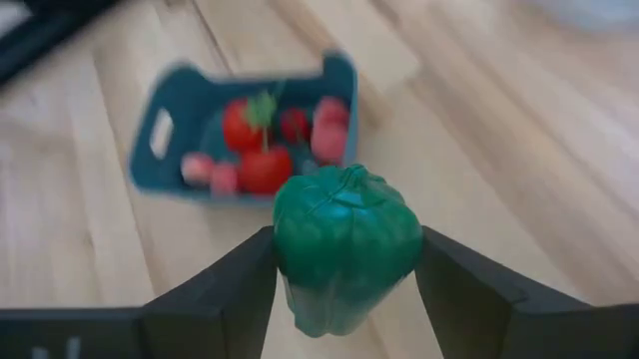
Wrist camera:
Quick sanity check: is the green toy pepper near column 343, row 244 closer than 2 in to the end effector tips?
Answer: Yep
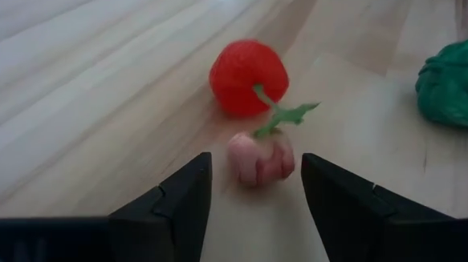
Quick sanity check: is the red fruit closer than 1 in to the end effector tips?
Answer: Nope
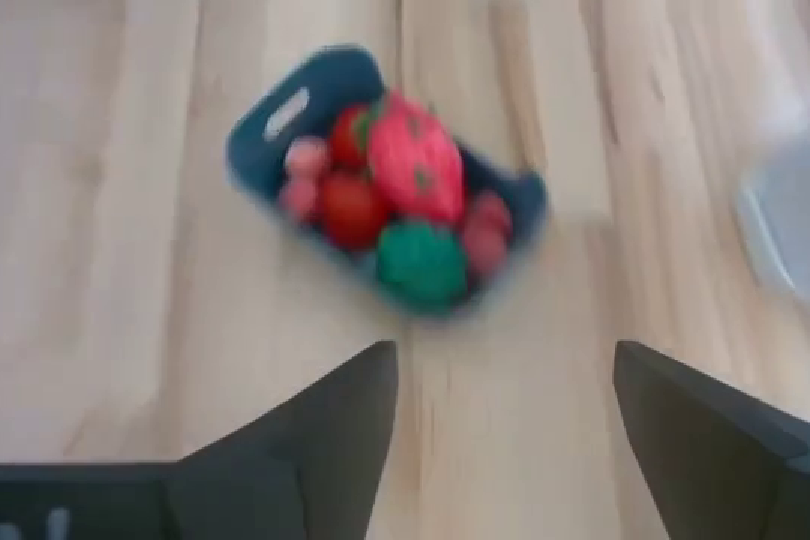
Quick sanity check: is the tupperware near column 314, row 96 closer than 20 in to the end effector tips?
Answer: Yep
